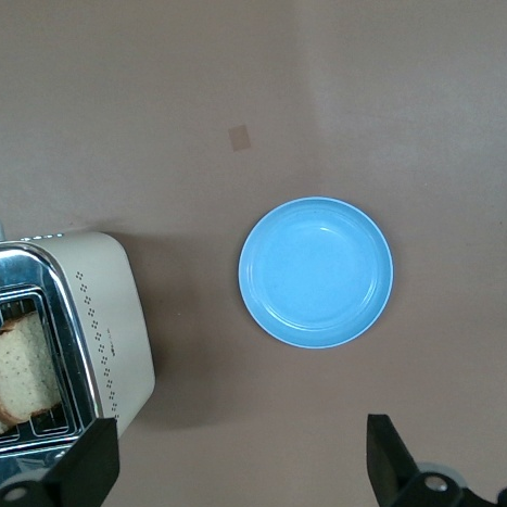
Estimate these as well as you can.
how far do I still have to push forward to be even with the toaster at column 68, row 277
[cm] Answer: 24.9
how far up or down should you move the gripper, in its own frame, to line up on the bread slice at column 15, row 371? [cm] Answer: down: 5.8
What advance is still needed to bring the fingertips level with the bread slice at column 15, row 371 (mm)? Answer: 224
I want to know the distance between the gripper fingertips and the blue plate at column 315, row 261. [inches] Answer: 15.8
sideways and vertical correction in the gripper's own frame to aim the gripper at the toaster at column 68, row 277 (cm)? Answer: left: 18.9, then up: 2.8
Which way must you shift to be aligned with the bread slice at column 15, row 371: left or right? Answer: left
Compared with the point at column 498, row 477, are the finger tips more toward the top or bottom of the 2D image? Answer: top
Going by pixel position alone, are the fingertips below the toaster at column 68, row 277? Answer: yes
